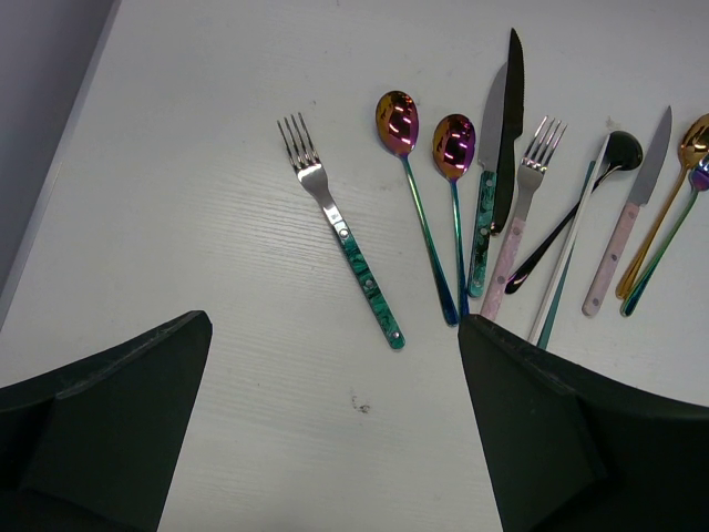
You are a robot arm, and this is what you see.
Along the tool's pointing axis, how far past the tip is the black knife at x=513, y=116?
A) 28.3 centimeters
B) 117.9 centimeters
C) 57.7 centimeters
D) 240.8 centimeters
A
How far forward along the gripper's pointing direction does the pink-handled knife at x=646, y=180 sit relative to the gripper's fingertips?
A) 3.2 centimeters
B) 6.3 centimeters
C) 12.3 centimeters
D) 24.1 centimeters
D
Along the approach direction, how far must the gripper still advance to reach the black spoon at x=624, y=152?
A) 38.1 centimeters
B) 25.5 centimeters
B
Project the fingertip-to-gold spoon at x=695, y=143 vector onto the approach axis: how long is it?
A) 26.8 centimeters
B) 39.4 centimeters
A
